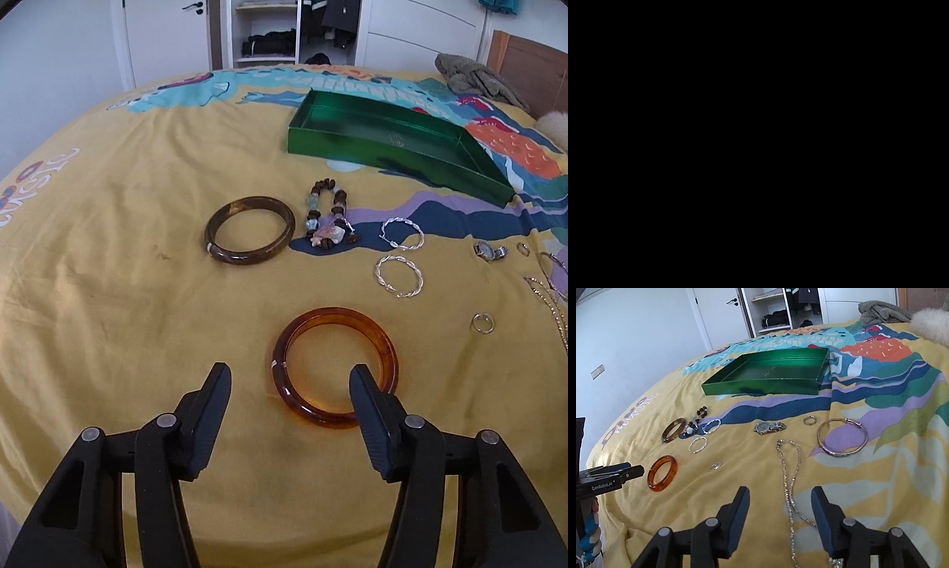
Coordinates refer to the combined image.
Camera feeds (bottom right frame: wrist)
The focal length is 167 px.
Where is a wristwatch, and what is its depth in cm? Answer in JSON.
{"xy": [769, 427], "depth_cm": 26.8}
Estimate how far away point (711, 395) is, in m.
0.401
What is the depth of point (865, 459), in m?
0.177
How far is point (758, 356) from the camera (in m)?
0.500
